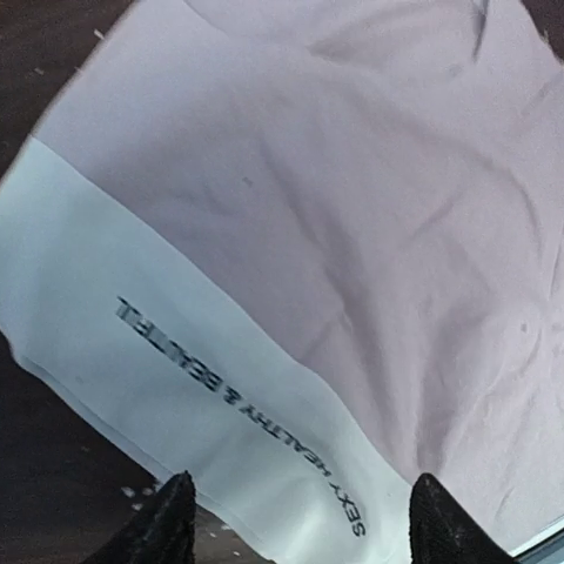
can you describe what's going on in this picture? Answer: a pale pinkish piece of fabric, with a lighter band that has dark lettering on it, is spread out on a dark surface. it's a bit wrinkled, and two black gripper fingers poke in from the bottom edge.
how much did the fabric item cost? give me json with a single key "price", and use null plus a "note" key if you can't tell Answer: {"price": null, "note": "can't tell the price from the photo"}
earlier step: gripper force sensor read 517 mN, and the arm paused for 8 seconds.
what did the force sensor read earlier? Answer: 517 mN
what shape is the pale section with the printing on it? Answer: it's a long, slightly curved strip.
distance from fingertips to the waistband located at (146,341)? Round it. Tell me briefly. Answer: Close to 8 cm.
